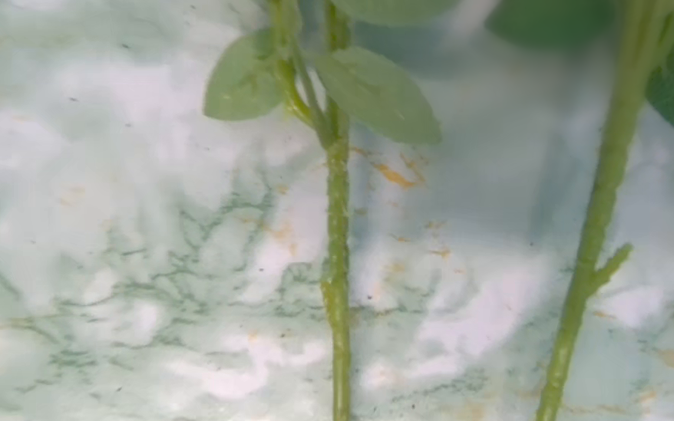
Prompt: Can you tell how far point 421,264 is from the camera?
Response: 15.1 centimetres

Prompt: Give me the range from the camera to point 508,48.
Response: 14.0 centimetres

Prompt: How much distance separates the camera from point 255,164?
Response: 15.0 centimetres

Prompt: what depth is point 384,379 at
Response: 15.7 centimetres

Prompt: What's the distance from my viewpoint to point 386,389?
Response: 15.8 centimetres

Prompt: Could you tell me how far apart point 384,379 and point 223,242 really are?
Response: 6.1 centimetres

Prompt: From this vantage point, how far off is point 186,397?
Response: 16.2 centimetres

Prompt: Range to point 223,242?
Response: 15.4 centimetres

